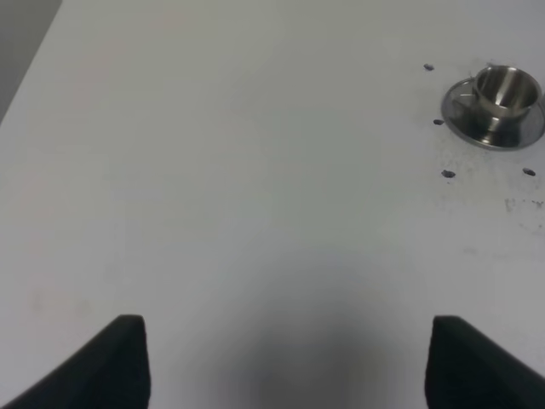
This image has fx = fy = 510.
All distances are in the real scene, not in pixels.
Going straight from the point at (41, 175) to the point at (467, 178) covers 0.374 meters.
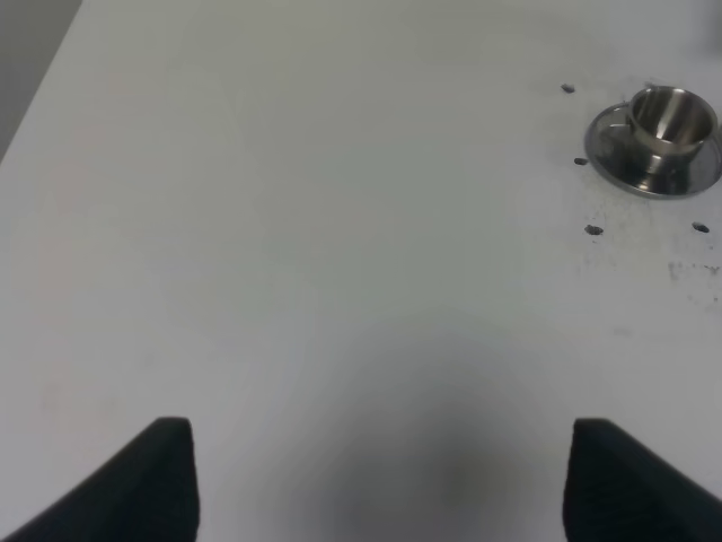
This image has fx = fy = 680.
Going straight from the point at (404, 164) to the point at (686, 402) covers 0.239 meters.
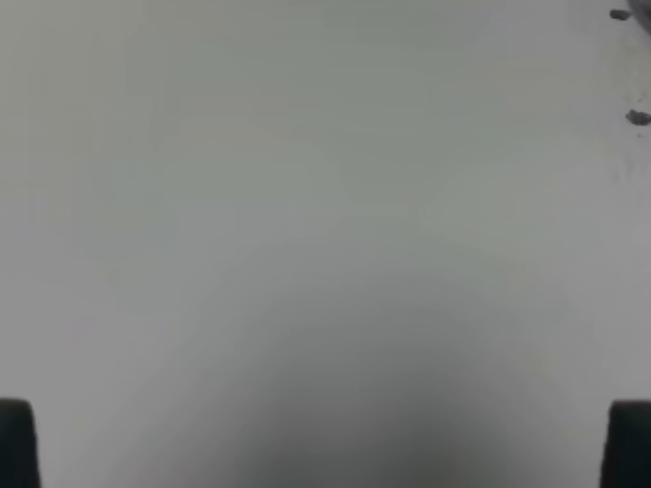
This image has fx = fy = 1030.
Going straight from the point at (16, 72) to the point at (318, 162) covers 0.146 meters.
